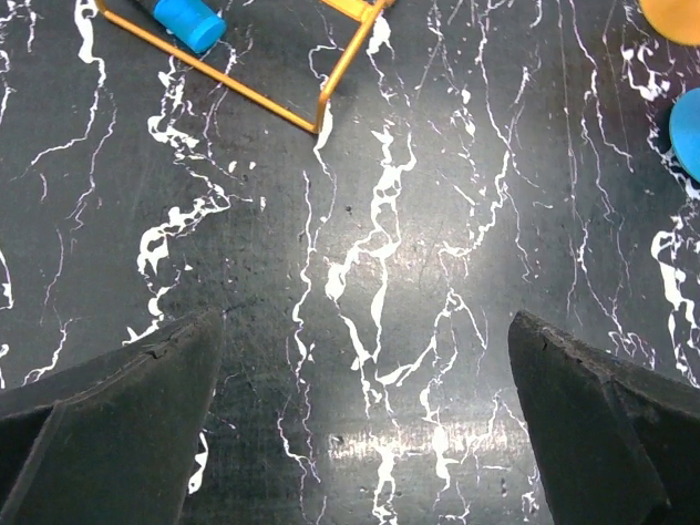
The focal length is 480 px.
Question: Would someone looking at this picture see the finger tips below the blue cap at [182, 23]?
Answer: yes

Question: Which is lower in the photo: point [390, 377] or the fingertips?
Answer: point [390, 377]

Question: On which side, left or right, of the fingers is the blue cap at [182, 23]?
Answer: left

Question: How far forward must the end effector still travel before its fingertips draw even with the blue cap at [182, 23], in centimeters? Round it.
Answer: 20

